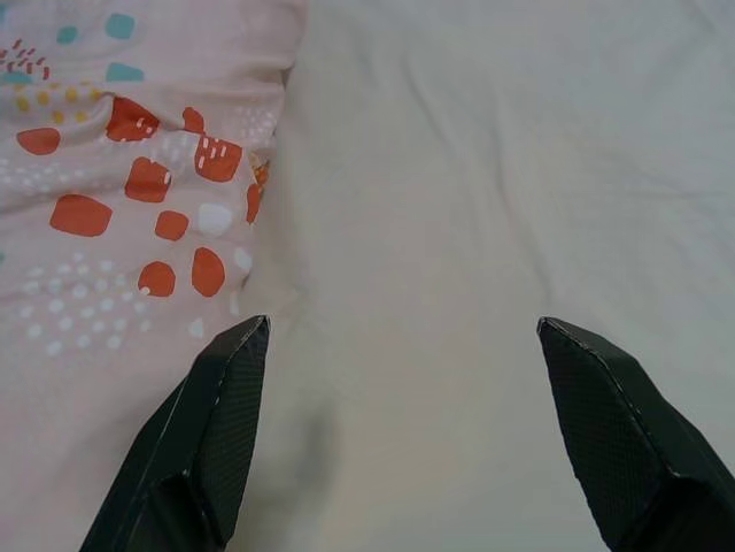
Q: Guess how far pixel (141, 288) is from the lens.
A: 267mm
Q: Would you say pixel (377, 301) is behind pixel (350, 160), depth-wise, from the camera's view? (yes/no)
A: No
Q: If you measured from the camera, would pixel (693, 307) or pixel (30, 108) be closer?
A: Pixel (30, 108)
